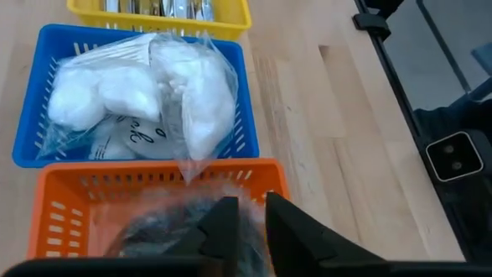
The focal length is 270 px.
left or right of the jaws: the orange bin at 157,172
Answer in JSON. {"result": "left"}
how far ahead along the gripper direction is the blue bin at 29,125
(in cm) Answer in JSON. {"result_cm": 7}
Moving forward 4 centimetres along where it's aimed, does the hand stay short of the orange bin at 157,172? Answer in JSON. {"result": true}
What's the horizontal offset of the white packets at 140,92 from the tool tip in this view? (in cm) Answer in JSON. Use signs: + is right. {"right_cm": -7}
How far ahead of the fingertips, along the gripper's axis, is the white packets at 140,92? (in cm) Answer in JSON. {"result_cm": 8}
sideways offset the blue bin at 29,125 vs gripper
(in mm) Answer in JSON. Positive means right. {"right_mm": -134}
